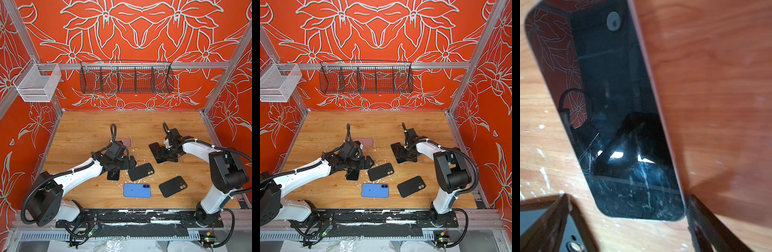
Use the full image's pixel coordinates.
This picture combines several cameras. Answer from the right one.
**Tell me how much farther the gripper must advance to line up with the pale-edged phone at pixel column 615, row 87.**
Approximately 24 mm.

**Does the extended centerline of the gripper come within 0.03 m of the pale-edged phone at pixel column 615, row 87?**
Nope.

